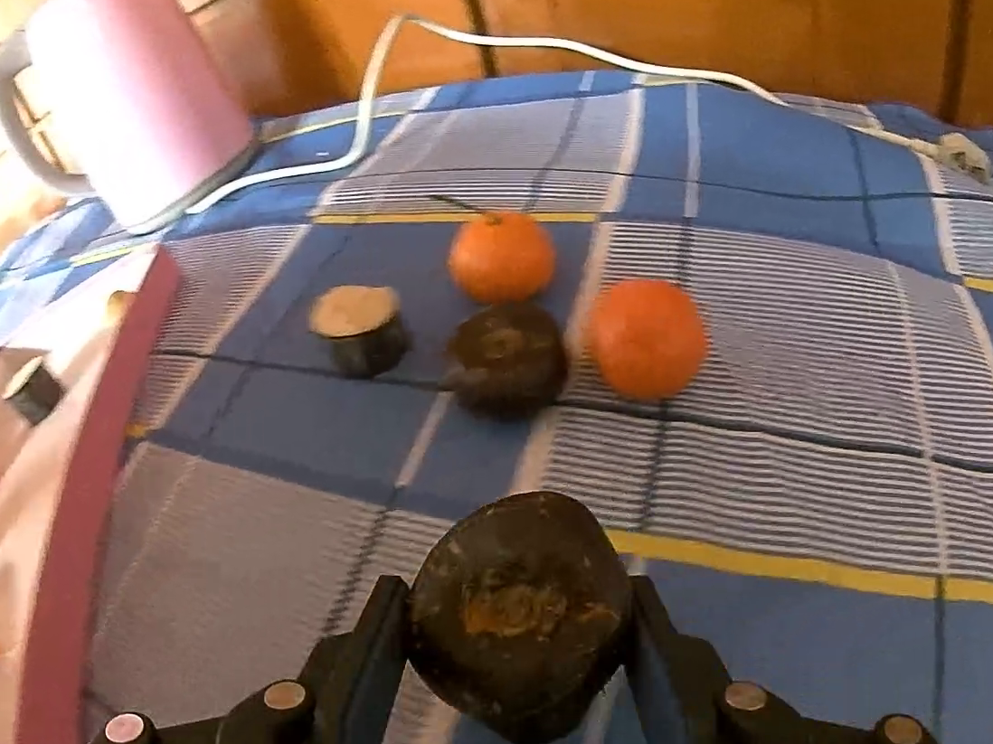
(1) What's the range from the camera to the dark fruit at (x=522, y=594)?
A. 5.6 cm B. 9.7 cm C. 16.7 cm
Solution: B.
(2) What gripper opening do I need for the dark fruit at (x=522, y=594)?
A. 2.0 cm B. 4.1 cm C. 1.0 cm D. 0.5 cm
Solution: B.
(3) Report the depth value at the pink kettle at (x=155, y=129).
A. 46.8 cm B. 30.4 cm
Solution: B.
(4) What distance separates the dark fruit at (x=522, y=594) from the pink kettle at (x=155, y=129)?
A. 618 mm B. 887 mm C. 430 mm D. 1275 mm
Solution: C.
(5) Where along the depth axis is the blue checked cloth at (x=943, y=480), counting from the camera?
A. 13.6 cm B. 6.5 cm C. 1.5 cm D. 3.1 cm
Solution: A.
